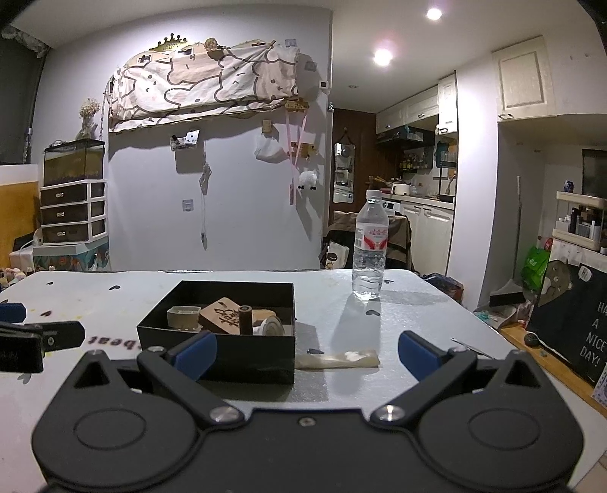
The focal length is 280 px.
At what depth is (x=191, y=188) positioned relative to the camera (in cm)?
118.9

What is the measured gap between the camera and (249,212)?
1.264 m

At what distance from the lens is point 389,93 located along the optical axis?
7.633 feet

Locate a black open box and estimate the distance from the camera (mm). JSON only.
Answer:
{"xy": [227, 354], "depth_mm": 292}

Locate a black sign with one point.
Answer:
(569, 322)

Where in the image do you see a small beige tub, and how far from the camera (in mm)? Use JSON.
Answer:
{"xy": [183, 315], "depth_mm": 349}

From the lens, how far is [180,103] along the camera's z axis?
1.027 meters

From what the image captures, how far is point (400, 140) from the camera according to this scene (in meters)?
2.755

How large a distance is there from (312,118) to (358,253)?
89.8 cm

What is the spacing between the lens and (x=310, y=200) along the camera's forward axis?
128.9cm

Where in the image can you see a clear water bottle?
(371, 247)

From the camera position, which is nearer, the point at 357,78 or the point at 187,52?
the point at 187,52

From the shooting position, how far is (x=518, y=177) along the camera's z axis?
1.285 metres

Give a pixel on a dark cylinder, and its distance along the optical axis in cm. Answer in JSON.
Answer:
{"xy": [246, 319], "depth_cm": 31.5}

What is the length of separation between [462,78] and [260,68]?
1409 mm

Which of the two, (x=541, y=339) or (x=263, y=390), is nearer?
(x=263, y=390)

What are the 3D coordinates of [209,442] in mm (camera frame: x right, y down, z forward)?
(-19, 34, 43)

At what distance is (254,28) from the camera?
99.8cm

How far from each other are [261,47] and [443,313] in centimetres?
132.2

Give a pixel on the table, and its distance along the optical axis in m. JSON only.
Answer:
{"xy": [417, 314], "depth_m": 0.493}

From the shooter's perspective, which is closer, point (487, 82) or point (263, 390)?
point (263, 390)

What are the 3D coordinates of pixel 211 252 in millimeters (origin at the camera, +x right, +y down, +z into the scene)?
(-467, -50, 1282)

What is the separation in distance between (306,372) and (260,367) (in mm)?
64
